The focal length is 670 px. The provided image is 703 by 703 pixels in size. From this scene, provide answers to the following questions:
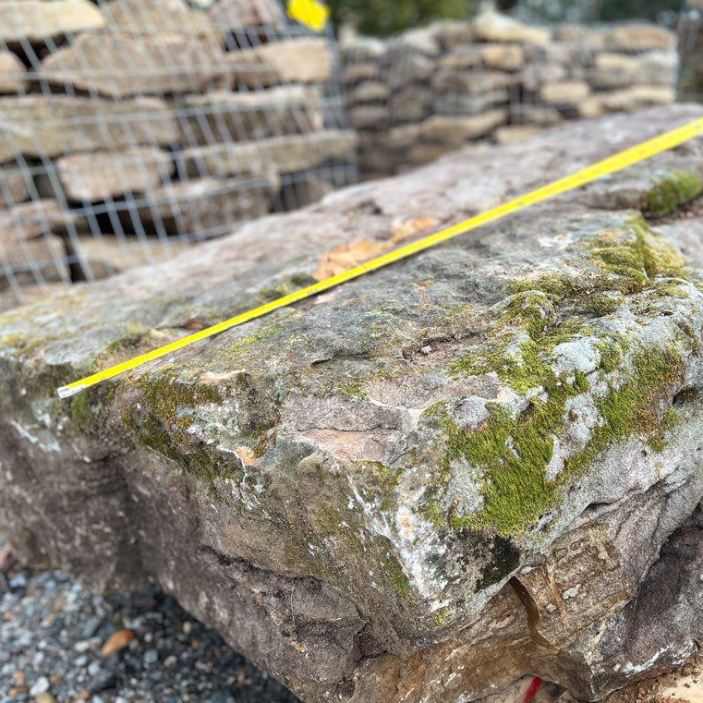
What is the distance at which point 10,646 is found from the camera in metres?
2.56

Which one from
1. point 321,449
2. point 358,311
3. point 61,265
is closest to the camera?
point 321,449

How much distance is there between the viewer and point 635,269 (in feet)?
6.25

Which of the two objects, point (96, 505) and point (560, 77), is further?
point (560, 77)

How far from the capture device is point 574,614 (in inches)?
62.5

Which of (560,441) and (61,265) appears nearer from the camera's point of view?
(560,441)

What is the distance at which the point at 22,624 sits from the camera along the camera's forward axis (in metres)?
2.69

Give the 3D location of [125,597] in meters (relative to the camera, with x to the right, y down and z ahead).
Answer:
(-0.92, 1.00, 2.72)

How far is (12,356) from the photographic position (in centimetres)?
221

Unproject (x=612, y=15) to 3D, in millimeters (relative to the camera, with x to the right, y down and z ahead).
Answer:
(6724, -8649, 17303)

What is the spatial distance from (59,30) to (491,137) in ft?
12.8

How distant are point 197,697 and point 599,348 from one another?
175 cm

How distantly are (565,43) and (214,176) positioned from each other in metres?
3.96

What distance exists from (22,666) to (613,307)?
2382 mm

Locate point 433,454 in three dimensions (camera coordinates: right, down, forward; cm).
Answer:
(17, 21, 138)

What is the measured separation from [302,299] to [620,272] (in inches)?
37.5

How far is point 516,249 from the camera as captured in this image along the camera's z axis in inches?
83.2

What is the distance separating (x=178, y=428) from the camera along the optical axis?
1717 mm

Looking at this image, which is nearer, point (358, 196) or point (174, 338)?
point (174, 338)

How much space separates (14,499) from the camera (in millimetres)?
2410

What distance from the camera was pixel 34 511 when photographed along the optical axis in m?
2.37

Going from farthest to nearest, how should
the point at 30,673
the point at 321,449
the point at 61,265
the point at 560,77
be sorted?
the point at 560,77 > the point at 61,265 > the point at 30,673 > the point at 321,449

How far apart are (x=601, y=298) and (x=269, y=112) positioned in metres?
3.85
